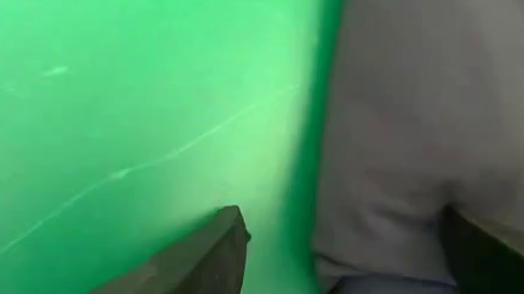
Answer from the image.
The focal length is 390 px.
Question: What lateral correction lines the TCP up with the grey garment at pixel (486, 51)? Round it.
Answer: 4 centimetres right

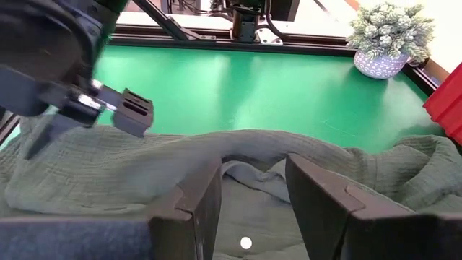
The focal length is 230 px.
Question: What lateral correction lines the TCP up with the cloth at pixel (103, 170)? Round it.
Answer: 16 centimetres left

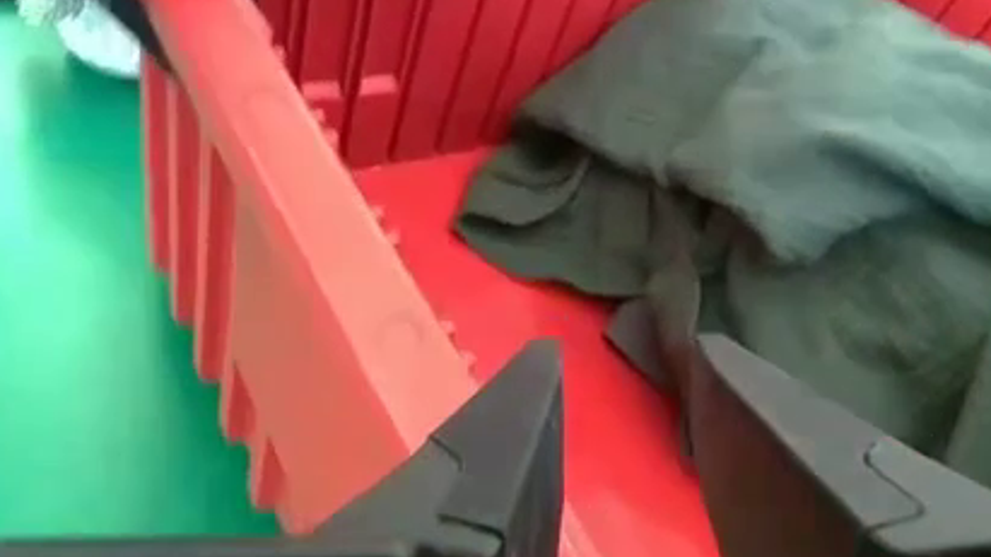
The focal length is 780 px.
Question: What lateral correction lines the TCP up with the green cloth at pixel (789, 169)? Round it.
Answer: 9 centimetres right

